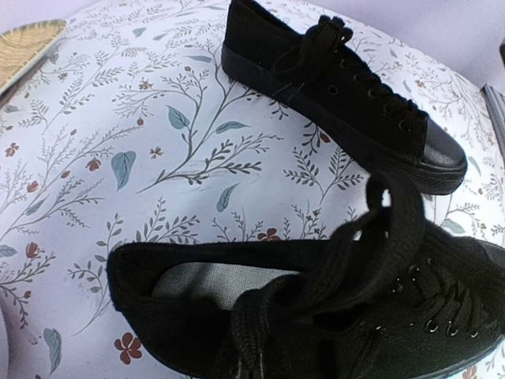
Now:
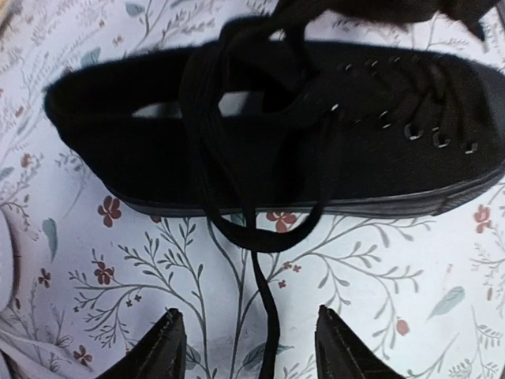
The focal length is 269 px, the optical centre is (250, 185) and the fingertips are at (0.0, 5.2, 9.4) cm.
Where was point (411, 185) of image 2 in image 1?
[421, 369]
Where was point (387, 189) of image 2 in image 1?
[400, 376]
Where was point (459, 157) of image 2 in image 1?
[463, 341]
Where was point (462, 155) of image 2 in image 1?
[466, 340]
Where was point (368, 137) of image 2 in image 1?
[394, 333]
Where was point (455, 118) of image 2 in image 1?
[468, 313]
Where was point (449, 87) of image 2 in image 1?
[467, 285]
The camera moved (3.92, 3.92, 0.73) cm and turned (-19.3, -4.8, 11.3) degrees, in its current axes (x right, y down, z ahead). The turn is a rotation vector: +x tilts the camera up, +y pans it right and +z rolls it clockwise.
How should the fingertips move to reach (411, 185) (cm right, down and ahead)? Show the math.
In image 1: (421, 369)
Lens distortion: too large to triangulate
Estimated depth ≈ 10.2 cm
Right of the camera ≈ 7.0 cm
Down from the camera ≈ 0.0 cm
Offset = (right, down, depth) − fingertips = (7.0, 0.0, 10.2) − (0.0, 5.2, 9.4) = (7.0, -5.2, 0.8) cm
If I closed now, would that point be between the fingertips? no
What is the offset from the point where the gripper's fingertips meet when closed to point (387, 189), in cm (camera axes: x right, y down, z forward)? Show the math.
In image 1: (400, 376)
Lens distortion: too large to triangulate
Estimated depth ≈ 10.3 cm
Right of the camera ≈ 5.7 cm
Down from the camera ≈ 0.2 cm
Offset = (right, down, depth) − fingertips = (5.7, 0.2, 10.3) − (0.0, 5.2, 9.4) = (5.7, -5.0, 0.9) cm
If I closed now, would that point be between the fingertips? no
